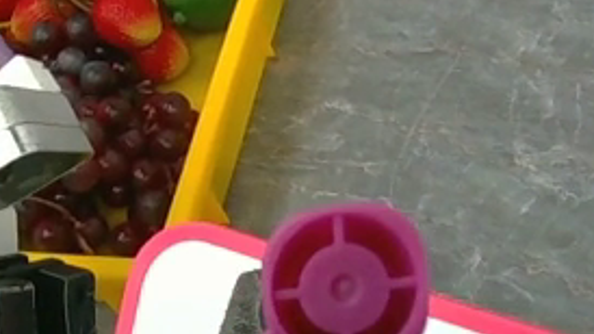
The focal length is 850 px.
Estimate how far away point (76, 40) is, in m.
0.497
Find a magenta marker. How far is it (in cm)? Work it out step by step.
Location: (343, 289)
Opposite edges: (264, 316), (428, 261)
Size in the image = √((428 − 264)² + (316 − 261)²) = 173 px
True size ≈ 1.8 cm
Distance = focal length × true size / size in the image = 850 × 1.8 / 173 = 8.8 cm
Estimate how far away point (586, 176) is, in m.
0.445
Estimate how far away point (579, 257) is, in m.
0.420
